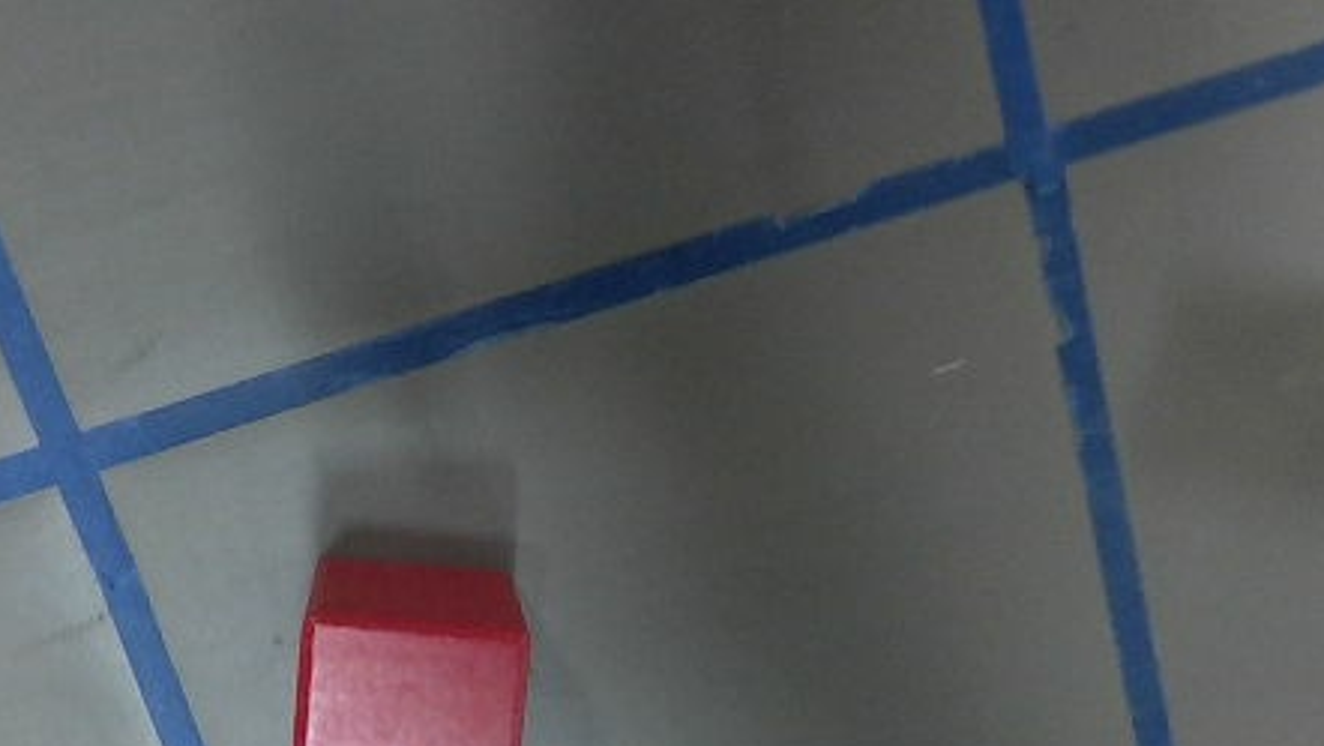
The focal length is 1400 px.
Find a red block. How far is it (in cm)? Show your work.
Pixel: (408, 714)
Endpoints: (300, 690), (521, 708)
Span in pixels = sqrt((521 - 300)^2 + (708 - 690)^2) = 222 px
True span ≈ 4.9 cm
Depth = focal length * true span / span in pixels = 1400 * 4.9 / 222 = 30.9 cm
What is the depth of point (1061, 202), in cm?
33.5
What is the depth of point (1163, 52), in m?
0.326
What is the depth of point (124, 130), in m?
0.317
